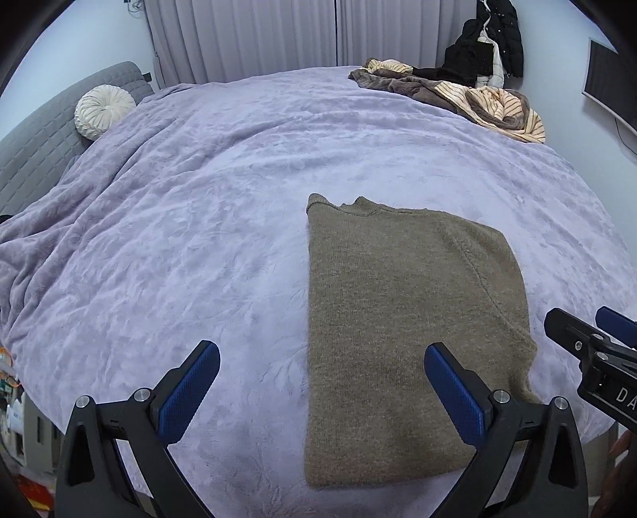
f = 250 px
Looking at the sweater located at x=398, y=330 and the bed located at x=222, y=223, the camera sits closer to the sweater.
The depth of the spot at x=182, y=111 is 31.4 inches.
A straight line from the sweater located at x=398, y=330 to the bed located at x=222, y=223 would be 11.0 inches long.
